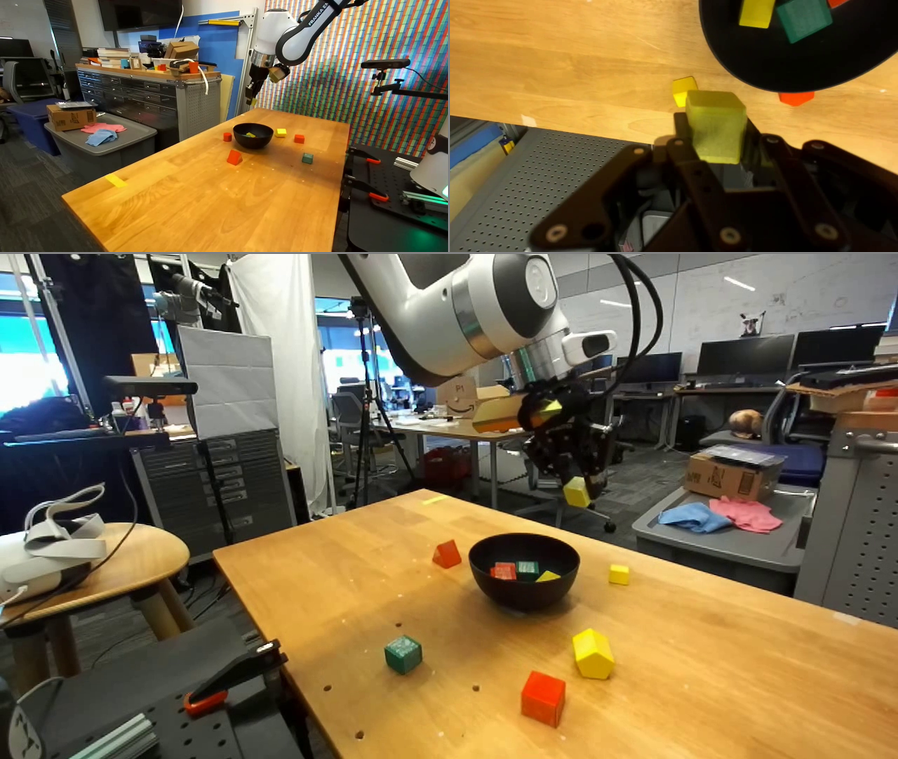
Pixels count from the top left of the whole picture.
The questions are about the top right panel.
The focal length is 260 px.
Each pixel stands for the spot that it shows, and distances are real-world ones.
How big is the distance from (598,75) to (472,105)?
25.1cm

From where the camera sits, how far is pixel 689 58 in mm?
310

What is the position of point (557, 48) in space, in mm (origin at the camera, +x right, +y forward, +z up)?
(-153, 338, 103)

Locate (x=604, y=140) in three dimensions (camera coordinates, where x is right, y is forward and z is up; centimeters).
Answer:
(-26.7, 99.6, -5.3)

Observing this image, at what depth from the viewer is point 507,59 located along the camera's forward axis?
0.364 m

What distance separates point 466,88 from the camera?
41.3 centimetres

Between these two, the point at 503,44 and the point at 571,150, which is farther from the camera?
the point at 571,150

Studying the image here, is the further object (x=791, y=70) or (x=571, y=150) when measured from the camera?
(x=571, y=150)

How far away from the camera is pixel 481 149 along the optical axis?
89.5cm

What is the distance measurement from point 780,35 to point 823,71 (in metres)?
0.059

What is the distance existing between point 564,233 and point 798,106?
31.4 centimetres

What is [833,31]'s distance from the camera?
0.256 m

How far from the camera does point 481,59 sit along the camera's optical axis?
373 mm

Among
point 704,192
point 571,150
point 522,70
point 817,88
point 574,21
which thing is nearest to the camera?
point 704,192

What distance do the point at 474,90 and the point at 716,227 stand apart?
48.4cm

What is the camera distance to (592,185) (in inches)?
3.69

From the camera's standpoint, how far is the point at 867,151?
1.123 ft

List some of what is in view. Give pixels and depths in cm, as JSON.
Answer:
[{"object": "yellow block", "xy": [717, 133], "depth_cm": 14.2}]
